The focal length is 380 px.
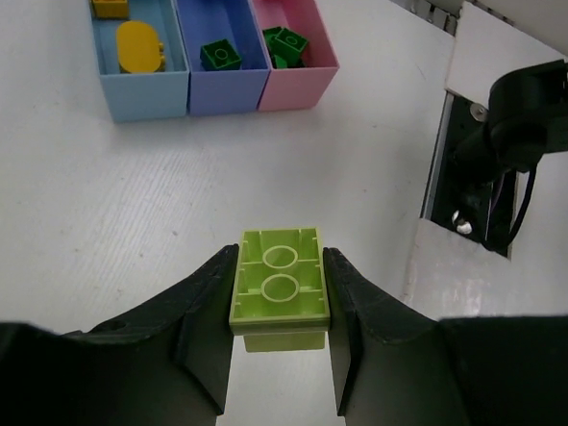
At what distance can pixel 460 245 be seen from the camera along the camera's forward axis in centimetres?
43.2

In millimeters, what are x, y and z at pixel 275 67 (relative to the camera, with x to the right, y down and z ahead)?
(-9, -155, 400)

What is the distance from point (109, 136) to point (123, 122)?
0.019 meters

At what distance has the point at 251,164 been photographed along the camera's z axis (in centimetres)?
39.7

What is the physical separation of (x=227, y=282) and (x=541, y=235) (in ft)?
1.632

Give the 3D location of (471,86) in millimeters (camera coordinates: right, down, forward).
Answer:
(267, -181, 524)

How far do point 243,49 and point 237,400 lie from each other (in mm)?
354

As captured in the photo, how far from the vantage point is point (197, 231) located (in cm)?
36.0

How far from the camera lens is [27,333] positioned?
38mm

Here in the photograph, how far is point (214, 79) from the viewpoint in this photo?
0.345m

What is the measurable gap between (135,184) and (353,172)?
23.0cm

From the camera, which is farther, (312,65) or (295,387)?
(312,65)

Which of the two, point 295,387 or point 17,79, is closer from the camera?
point 295,387

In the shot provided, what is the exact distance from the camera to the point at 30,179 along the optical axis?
13.20 inches

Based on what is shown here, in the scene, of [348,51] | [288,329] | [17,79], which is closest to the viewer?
[288,329]

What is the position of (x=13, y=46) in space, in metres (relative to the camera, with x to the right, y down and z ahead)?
(-0.263, -0.162, 0.371)

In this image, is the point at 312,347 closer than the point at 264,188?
Yes

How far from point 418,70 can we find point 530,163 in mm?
210

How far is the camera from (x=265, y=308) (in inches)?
4.76

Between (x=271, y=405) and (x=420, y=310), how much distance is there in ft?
0.595

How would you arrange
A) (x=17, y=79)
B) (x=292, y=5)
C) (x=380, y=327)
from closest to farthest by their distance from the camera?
(x=380, y=327) → (x=17, y=79) → (x=292, y=5)

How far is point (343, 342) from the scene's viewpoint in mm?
83

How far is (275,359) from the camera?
0.341 meters
